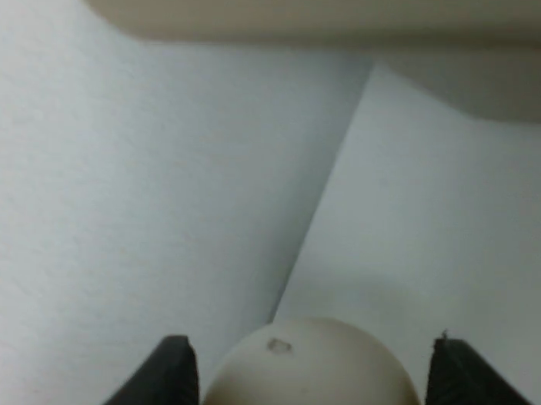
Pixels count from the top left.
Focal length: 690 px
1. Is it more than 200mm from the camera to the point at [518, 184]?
no
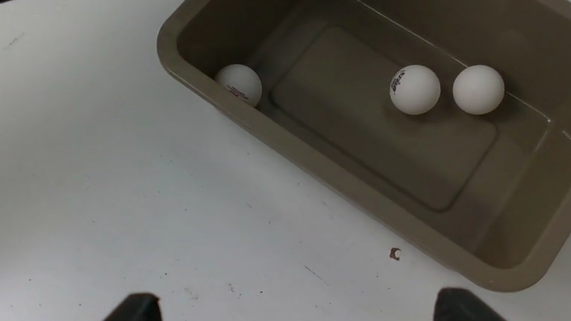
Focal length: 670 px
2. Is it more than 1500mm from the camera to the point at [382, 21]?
no
